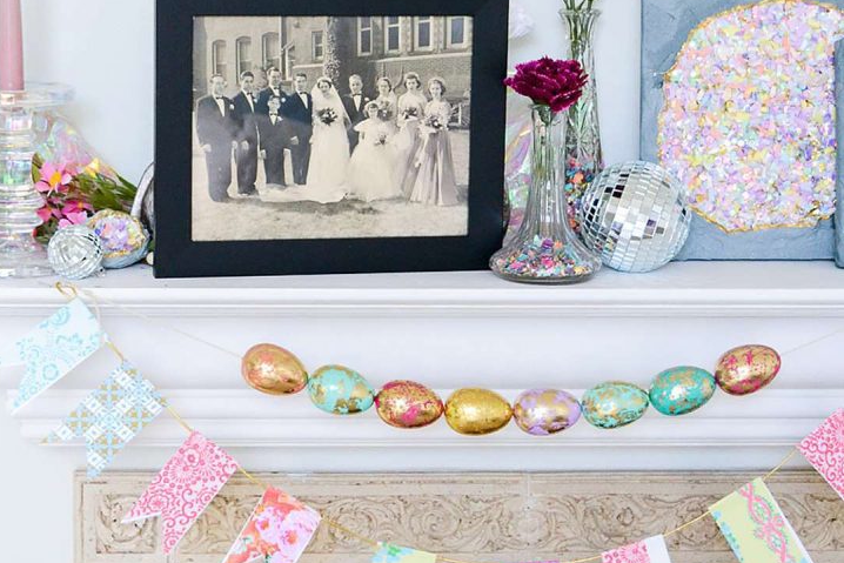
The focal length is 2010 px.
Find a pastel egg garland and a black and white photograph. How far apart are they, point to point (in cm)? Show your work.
Pastel egg garland: at (504, 411), depth ≈ 172.7 cm
Black and white photograph: at (328, 124), depth ≈ 173.3 cm
Offset across the image ≈ 29.0 cm
Depth offset = 173.3 - 172.7 = 0.6 cm
Straight-line distance = √(offset across the image² + depth offset²) = √(29.0² + 0.6²) = 29.0 cm
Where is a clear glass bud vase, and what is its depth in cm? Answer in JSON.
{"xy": [582, 112], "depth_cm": 180.3}
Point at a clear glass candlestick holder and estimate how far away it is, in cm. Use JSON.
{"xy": [11, 176], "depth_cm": 171.4}
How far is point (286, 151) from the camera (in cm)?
172.9
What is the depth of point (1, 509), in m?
1.869
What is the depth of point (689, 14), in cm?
182.5
